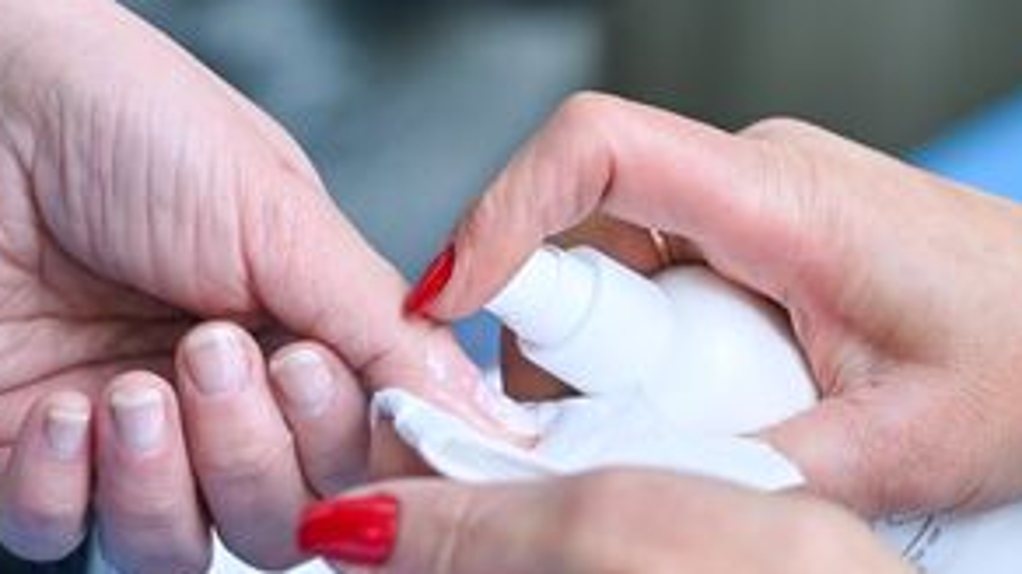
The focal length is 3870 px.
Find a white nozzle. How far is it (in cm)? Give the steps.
Pixel: (586, 320)
Endpoints: (509, 285), (666, 355)
Apparent size = √((666 − 509)² + (355 − 285)²) = 172 px
Real size ≈ 3.7 cm
Depth = focal length × real size ÷ apparent size = 3870 × 3.7 ÷ 172 = 83.2 cm
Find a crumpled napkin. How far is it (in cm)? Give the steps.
Pixel: (582, 442)
Endpoints: (376, 414), (803, 474)
Apparent size = √((803 − 376)² + (474 − 414)²) = 431 px
Real size ≈ 9.2 cm
Depth = focal length × real size ÷ apparent size = 3870 × 9.2 ÷ 431 = 82.6 cm
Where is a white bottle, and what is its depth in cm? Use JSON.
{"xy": [757, 390], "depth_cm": 86.4}
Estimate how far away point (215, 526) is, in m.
0.87
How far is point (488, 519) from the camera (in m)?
0.77
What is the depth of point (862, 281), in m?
0.89
